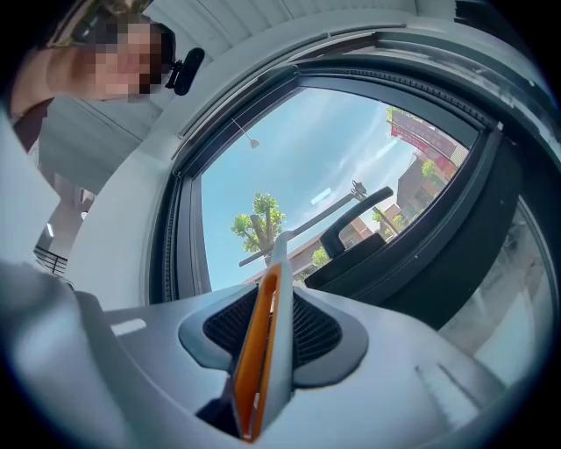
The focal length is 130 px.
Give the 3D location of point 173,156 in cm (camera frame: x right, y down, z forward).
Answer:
(-63.9, -39.8, 64.5)

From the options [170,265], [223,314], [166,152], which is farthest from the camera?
[166,152]

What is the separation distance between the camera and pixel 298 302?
8.4 centimetres

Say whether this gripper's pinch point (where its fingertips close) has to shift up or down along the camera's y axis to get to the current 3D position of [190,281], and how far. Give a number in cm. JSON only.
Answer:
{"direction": "down", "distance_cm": 12.8}

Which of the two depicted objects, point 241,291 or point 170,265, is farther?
point 170,265

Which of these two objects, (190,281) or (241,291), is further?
(190,281)

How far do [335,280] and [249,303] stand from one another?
0.338 ft

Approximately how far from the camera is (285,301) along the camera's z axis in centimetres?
8.6

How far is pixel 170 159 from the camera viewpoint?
0.683 meters

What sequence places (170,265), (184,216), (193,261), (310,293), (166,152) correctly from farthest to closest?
(166,152) > (184,216) > (193,261) > (170,265) > (310,293)

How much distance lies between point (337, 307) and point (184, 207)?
61.8 centimetres

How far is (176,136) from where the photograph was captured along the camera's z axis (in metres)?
0.904

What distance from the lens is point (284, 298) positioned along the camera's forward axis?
0.088m

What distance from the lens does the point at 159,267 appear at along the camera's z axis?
0.311 metres

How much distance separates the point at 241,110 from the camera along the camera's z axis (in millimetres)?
491

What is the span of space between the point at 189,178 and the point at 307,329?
819 mm

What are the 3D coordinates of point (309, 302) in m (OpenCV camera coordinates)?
(0.020, 0.050, 0.073)

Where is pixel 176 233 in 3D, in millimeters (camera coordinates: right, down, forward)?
(-355, 44, 399)

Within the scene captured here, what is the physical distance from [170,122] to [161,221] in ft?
3.829

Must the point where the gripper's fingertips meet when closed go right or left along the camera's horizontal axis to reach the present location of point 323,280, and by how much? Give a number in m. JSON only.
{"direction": "right", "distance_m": 0.065}

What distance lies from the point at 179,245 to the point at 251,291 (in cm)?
41.8

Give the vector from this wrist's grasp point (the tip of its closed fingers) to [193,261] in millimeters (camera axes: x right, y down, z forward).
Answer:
(-274, 82, 281)

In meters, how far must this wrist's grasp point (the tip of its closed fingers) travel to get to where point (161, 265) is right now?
0.416

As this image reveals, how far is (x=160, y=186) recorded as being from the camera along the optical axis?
51.5cm

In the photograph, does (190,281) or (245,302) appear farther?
(190,281)

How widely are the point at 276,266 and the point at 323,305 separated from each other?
0.054 m

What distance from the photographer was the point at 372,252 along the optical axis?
0.445 ft
